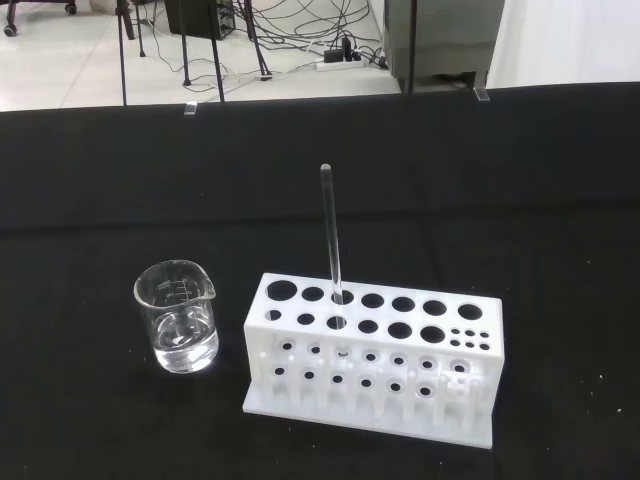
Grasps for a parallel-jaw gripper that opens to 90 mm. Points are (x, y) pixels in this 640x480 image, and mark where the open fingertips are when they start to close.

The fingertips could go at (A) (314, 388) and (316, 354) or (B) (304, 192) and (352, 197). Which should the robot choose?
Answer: B

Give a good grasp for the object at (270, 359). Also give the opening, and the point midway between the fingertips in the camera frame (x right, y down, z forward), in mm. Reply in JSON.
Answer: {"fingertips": [[339, 214], [341, 186]], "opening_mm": 37, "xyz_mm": [13, -32, 468]}

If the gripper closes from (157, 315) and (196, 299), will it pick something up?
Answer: No

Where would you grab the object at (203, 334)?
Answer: [[129, 316], [222, 291]]

